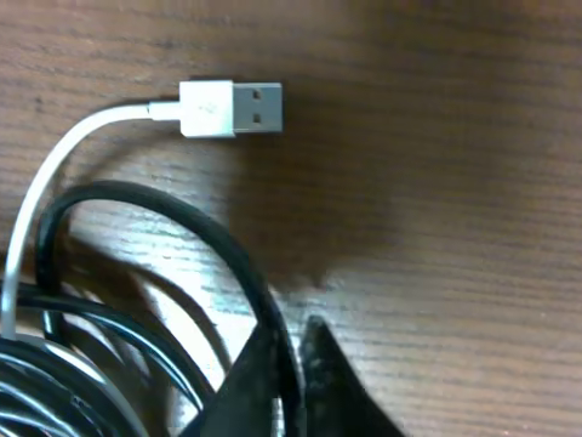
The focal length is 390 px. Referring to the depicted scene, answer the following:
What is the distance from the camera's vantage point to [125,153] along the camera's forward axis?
0.107m

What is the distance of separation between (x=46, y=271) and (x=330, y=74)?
9.6 centimetres

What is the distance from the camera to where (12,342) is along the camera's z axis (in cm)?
9.5

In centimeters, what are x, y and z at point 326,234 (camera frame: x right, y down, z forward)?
(1.0, 0.5, 11.3)

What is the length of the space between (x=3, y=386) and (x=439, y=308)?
0.376 ft

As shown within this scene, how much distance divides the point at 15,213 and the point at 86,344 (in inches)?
1.72

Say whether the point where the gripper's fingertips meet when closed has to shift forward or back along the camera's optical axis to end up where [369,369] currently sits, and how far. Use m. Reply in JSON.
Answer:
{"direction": "forward", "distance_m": 0.027}

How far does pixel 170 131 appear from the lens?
0.106 m

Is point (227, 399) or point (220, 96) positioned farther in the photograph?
point (220, 96)

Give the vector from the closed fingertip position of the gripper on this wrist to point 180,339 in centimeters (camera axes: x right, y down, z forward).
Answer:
(-3.2, 0.2, 2.4)

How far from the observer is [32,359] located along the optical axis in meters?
0.093

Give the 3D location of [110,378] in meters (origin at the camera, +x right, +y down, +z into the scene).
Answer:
(-0.056, 0.049, 0.120)

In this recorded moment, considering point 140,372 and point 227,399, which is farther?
point 140,372

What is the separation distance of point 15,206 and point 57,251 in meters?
0.017

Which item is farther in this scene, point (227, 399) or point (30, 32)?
point (30, 32)

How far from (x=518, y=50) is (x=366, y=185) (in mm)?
52

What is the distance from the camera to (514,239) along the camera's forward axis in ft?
0.373

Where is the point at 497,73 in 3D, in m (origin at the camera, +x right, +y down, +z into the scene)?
(0.055, -0.038, 0.104)

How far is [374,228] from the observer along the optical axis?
112mm

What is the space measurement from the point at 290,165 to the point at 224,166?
0.018 metres

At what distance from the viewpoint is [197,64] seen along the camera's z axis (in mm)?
102

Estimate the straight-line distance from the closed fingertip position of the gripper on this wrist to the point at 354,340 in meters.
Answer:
0.033

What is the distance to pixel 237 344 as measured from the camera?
4.69 inches

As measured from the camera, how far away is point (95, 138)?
0.106m

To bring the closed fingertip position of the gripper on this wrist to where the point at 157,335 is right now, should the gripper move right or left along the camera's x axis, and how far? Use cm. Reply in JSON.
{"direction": "left", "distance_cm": 3.6}
